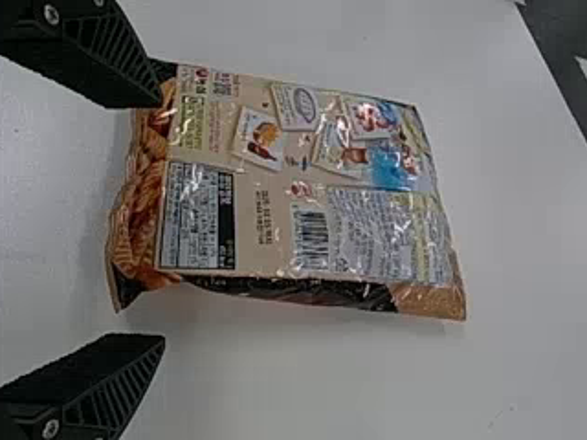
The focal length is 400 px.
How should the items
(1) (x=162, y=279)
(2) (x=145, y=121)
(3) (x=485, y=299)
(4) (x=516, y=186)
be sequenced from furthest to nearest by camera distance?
(4) (x=516, y=186), (3) (x=485, y=299), (2) (x=145, y=121), (1) (x=162, y=279)

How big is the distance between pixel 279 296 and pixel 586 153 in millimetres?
395

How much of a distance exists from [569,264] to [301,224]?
0.252m

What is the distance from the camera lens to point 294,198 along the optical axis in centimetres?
22.8

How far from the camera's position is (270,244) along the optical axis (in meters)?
0.208

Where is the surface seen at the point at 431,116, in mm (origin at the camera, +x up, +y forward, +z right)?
(95, 359, 127)

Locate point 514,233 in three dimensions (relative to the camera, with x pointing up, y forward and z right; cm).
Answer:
(-1.1, 32.0, 18.3)

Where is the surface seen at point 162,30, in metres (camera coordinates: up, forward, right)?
(0.144, 0.303, -0.099)

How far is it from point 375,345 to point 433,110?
0.232 m

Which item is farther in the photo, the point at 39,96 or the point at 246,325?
the point at 39,96

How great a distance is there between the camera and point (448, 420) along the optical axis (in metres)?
0.230

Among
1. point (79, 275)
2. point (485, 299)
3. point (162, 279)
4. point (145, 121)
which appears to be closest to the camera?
point (162, 279)

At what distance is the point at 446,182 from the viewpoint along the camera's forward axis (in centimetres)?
32.4

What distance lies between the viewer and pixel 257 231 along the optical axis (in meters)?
0.209

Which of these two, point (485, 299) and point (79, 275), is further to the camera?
point (485, 299)

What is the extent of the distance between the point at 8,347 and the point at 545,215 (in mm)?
392

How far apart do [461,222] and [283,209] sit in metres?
0.162

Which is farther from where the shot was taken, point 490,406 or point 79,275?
point 490,406

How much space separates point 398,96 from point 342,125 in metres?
0.118

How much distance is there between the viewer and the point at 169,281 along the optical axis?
18.8 cm

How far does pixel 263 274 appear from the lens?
199 millimetres

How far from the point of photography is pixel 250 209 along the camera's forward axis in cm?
21.4

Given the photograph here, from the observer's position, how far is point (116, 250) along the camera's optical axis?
193 mm
